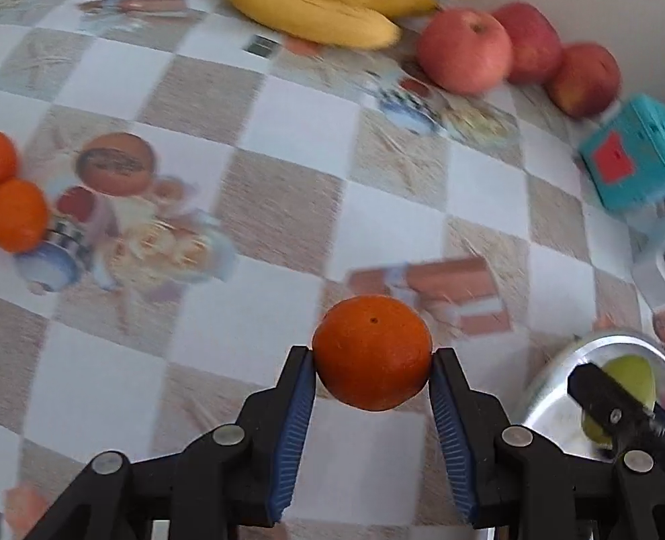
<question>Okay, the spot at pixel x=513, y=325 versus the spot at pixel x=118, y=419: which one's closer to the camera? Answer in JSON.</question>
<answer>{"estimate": "spot at pixel x=118, y=419"}</answer>
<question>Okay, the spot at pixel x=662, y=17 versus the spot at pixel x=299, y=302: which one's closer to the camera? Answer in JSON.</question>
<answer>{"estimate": "spot at pixel x=299, y=302"}</answer>
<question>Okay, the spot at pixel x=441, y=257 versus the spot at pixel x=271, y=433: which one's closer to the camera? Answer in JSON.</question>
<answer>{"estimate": "spot at pixel x=271, y=433"}</answer>
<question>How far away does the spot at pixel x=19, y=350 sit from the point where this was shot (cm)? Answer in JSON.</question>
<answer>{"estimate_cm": 15.7}</answer>
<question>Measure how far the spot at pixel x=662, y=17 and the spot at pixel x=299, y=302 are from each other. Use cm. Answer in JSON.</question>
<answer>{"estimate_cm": 46.3}</answer>
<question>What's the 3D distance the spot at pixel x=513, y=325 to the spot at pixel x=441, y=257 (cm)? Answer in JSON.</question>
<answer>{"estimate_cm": 6.2}</answer>
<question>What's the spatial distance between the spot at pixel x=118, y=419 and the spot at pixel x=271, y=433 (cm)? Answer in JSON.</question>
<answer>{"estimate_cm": 12.4}</answer>
